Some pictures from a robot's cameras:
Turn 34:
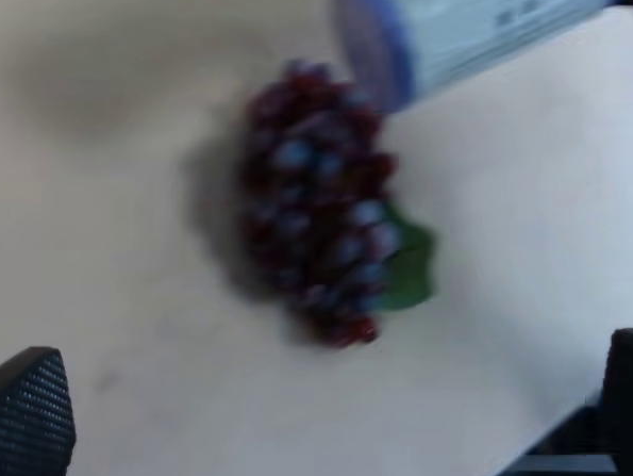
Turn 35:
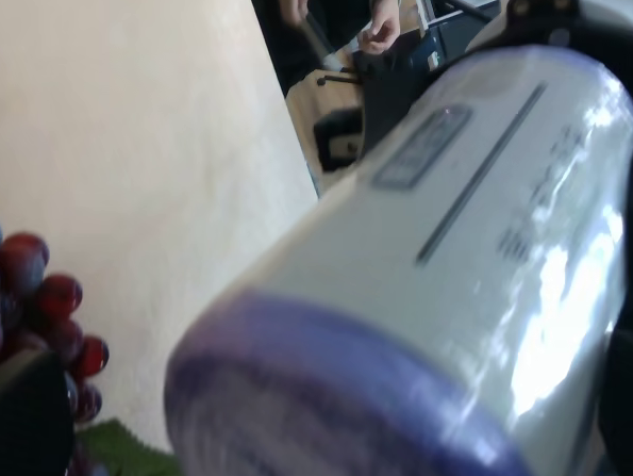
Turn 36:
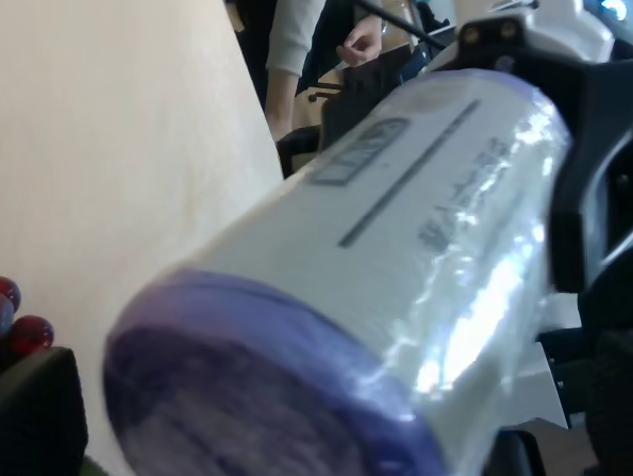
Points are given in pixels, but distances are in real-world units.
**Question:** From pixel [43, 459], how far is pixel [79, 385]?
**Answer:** around 0.6 inches

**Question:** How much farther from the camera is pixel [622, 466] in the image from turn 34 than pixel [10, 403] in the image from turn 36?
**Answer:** 0.8 inches

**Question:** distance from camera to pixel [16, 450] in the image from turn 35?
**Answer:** around 4.0 inches

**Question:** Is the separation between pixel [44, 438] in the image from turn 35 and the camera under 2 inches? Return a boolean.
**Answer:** false

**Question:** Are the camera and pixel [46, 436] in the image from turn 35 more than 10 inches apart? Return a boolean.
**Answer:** false

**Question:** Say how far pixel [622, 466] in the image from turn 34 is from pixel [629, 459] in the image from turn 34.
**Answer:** around 0.1 inches

